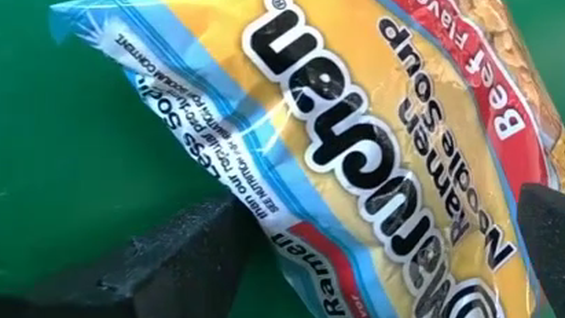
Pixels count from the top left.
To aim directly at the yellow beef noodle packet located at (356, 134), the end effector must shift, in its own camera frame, up.
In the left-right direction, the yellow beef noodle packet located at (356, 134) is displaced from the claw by 0.008 m to the left.
